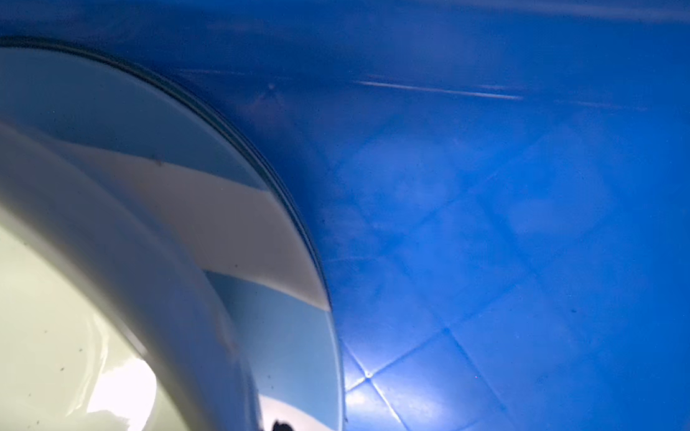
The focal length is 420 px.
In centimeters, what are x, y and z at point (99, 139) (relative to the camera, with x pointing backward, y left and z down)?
(-10.7, 7.0, -2.0)

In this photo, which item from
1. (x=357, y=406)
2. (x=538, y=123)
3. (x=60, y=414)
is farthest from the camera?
(x=357, y=406)

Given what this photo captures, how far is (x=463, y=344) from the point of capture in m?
0.174

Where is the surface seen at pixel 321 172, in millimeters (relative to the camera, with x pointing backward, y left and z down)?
(-156, 10, -15)

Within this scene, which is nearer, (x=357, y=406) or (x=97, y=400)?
(x=97, y=400)

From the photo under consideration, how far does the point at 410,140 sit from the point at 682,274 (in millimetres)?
100

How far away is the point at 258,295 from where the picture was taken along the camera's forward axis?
0.391 ft

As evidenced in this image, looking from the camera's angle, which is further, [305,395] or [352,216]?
[352,216]

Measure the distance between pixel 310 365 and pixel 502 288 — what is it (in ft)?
0.267

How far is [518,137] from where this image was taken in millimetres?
158

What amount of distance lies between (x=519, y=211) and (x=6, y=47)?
0.170 metres

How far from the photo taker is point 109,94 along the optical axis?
0.105 m

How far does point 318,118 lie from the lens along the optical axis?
152 mm

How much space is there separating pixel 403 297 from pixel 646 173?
87mm

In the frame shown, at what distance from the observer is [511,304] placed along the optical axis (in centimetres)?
17.0

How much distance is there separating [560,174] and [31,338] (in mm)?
178

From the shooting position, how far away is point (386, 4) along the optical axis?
0.210ft

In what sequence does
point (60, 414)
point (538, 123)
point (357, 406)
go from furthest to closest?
point (357, 406)
point (538, 123)
point (60, 414)

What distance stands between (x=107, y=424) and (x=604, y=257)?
174mm

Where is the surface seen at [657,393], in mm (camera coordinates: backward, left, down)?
(-180, -108, 60)

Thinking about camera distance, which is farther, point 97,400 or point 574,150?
point 574,150

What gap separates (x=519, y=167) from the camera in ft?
0.524

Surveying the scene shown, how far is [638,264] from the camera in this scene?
16.9cm
